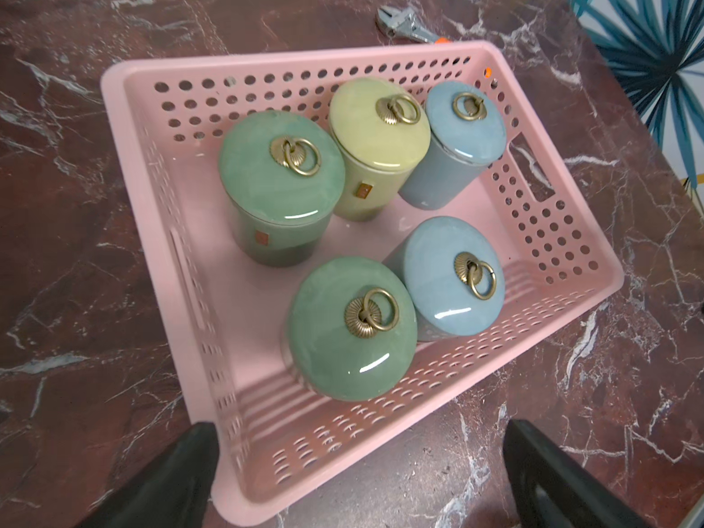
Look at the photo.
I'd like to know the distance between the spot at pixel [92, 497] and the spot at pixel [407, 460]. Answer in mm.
213 millimetres
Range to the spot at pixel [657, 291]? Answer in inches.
15.4 inches
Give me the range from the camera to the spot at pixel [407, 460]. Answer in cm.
24.8 centimetres
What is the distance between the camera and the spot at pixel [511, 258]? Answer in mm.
336 millimetres
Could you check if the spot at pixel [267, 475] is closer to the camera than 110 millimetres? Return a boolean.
False
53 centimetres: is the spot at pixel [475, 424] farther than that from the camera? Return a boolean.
False
